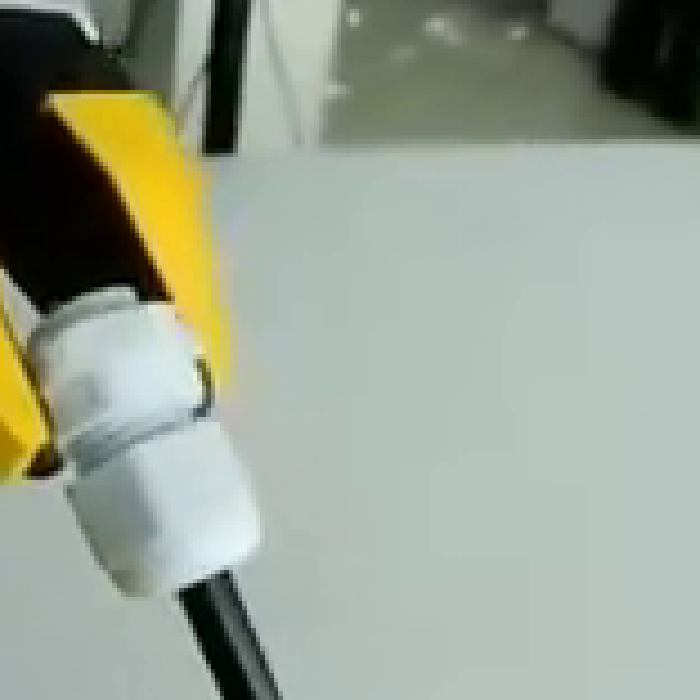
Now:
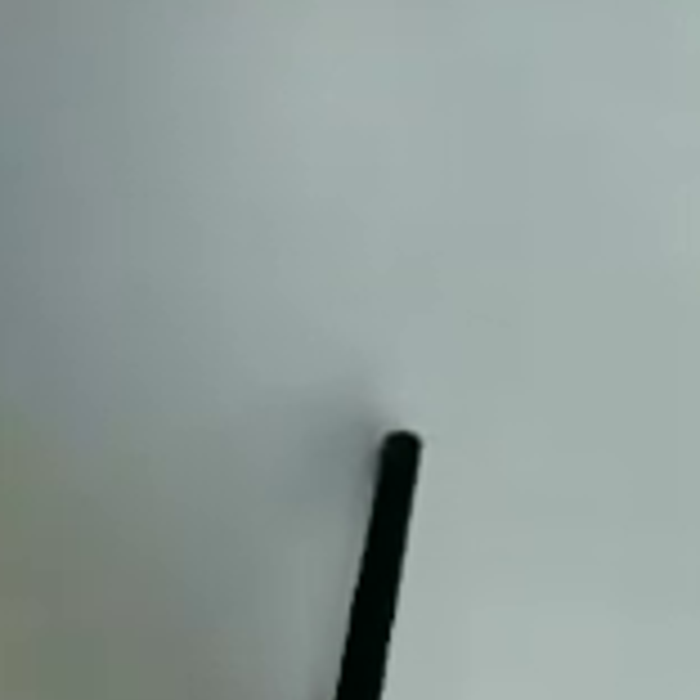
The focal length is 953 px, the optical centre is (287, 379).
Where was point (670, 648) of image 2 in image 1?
[281, 601]
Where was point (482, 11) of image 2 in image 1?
hidden
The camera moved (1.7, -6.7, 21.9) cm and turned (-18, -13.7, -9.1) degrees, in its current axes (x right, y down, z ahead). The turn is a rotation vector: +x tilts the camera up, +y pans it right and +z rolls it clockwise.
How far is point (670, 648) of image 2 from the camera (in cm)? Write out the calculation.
In image 1: (281, 601)
Lens distortion: too large to triangulate
Depth ≈ 14.1 cm
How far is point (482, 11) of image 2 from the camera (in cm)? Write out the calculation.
In image 1: hidden, so can't triangulate
Depth ≈ 23.5 cm
